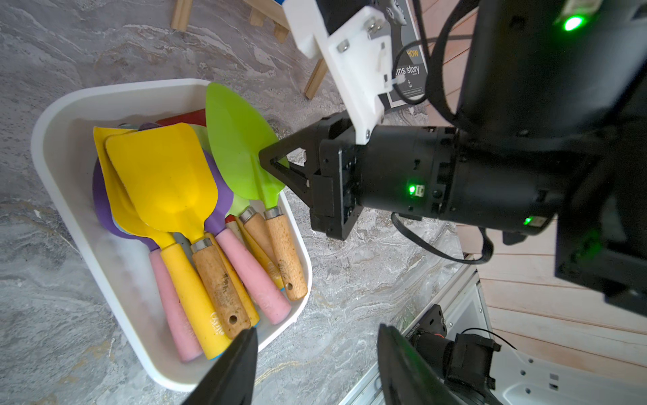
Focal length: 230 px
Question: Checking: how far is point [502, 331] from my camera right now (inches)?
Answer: approximately 24.2 in

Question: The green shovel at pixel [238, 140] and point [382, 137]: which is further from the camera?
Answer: the green shovel at pixel [238, 140]

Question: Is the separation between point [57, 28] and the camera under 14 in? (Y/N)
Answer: Y

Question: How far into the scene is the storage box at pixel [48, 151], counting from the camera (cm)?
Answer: approximately 15.7 cm

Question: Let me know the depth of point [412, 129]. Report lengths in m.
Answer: approximately 0.139 m

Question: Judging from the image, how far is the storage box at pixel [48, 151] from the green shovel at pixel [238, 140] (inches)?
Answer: approximately 4.9 in

